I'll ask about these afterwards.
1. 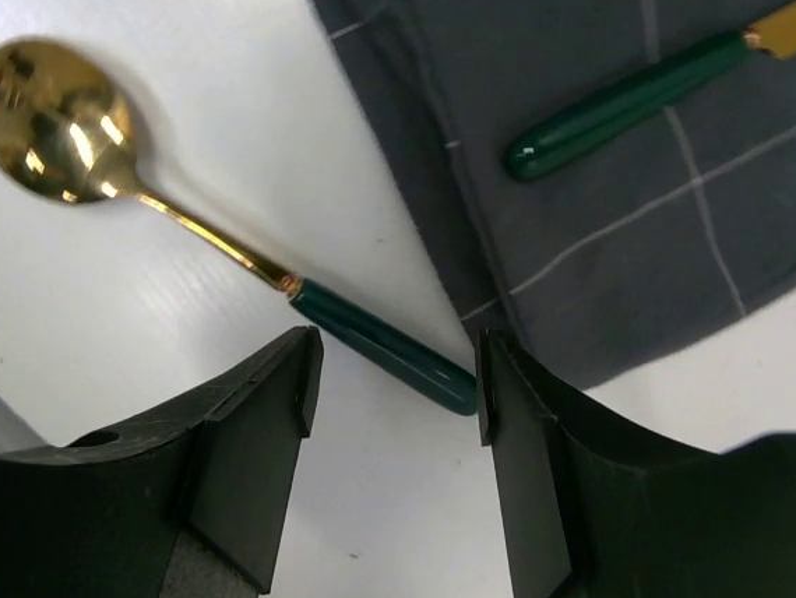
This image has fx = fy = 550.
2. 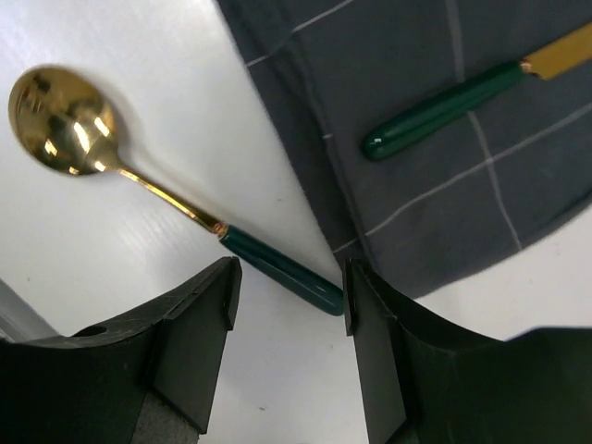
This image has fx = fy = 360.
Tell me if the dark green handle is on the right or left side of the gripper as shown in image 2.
Right.
